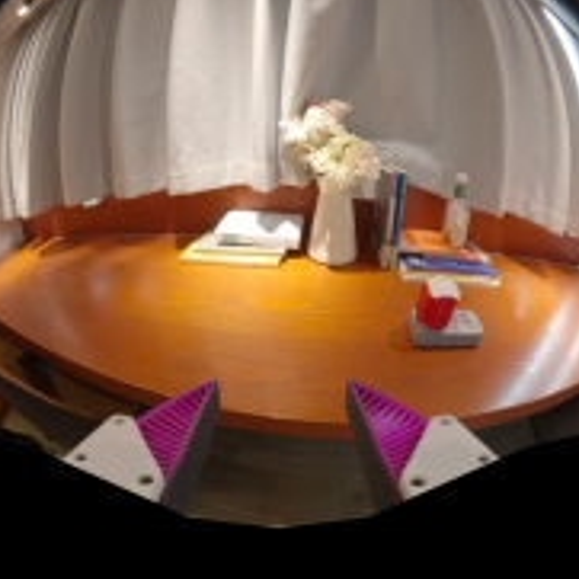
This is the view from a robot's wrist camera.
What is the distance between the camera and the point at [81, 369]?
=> Approximately 0.384 m
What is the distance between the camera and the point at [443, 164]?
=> Approximately 0.652 m
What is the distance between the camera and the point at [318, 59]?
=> Approximately 0.474 m
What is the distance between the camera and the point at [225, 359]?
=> Approximately 0.420 m
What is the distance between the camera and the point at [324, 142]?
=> Approximately 0.531 m
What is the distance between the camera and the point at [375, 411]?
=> Approximately 0.117 m
